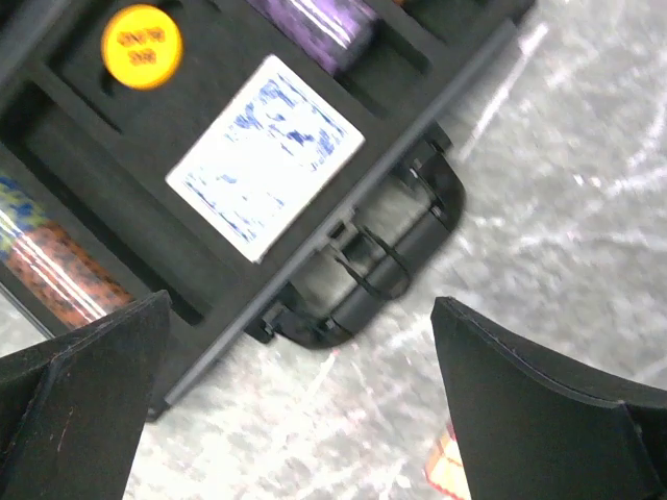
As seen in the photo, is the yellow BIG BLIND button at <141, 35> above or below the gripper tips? above
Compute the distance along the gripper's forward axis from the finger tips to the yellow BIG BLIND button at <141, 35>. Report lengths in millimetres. 188
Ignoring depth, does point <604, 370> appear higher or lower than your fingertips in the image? lower
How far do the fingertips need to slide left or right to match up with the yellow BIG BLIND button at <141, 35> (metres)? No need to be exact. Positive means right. -0.10
